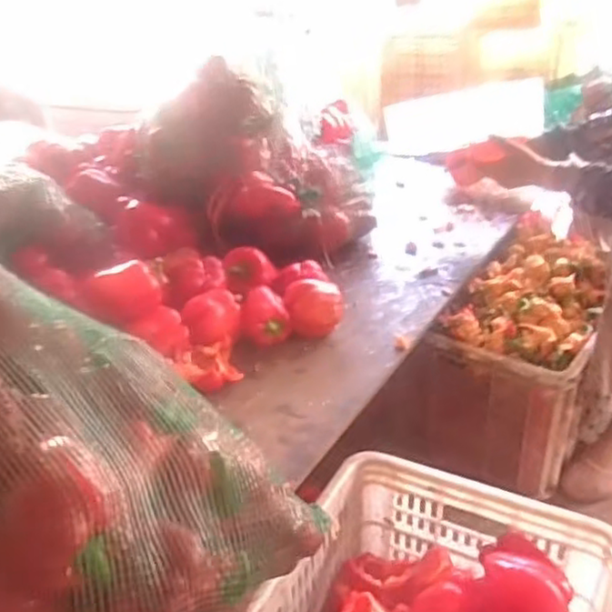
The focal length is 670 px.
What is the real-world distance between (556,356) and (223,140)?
694 mm

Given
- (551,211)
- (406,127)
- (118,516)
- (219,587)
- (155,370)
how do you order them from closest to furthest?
(118,516), (219,587), (155,370), (551,211), (406,127)

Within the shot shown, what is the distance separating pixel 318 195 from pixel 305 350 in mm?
343

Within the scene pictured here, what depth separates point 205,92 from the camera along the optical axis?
1.183 m

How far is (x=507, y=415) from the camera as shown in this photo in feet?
3.760

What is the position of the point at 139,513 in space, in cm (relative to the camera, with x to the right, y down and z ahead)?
(-12.9, 16.0, 52.2)

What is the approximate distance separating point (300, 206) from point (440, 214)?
38.6 cm

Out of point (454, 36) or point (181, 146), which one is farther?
point (454, 36)

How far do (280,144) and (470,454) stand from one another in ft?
2.201

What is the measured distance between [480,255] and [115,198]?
71.8cm

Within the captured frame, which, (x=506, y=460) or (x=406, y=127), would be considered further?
(x=406, y=127)

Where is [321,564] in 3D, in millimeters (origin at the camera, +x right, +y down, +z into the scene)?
(20, 327, 854)

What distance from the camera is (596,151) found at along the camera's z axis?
149.3 cm

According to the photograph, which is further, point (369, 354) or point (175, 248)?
point (175, 248)

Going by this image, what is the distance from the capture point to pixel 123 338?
2.181ft

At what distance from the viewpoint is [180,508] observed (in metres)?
0.551

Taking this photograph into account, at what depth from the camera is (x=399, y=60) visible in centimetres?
272.7

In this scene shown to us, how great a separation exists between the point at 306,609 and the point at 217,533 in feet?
1.138

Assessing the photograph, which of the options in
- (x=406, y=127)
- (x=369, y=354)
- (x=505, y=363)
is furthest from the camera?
(x=406, y=127)

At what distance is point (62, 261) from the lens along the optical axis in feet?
3.415

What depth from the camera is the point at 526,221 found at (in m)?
1.444

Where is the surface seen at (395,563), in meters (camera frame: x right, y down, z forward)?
(0.124, 0.357, 0.934)

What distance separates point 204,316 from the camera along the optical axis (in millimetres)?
1006
